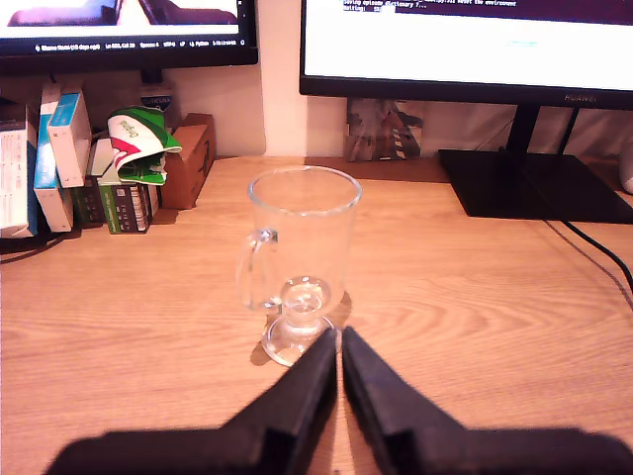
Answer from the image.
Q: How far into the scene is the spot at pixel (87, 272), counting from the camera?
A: Relative to the camera, the spot at pixel (87, 272) sits at a depth of 35.5 centimetres.
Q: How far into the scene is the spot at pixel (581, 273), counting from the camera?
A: Relative to the camera, the spot at pixel (581, 273) sits at a depth of 39.0 centimetres.
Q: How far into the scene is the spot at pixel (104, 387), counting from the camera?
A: Relative to the camera, the spot at pixel (104, 387) sits at a depth of 26.2 centimetres.
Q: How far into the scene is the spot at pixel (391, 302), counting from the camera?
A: Relative to the camera, the spot at pixel (391, 302) sits at a depth of 34.3 centimetres.
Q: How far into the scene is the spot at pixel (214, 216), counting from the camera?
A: Relative to the camera, the spot at pixel (214, 216) sits at a depth of 44.7 centimetres.
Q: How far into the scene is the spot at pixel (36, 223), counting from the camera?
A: Relative to the camera, the spot at pixel (36, 223) sits at a depth of 37.3 centimetres.
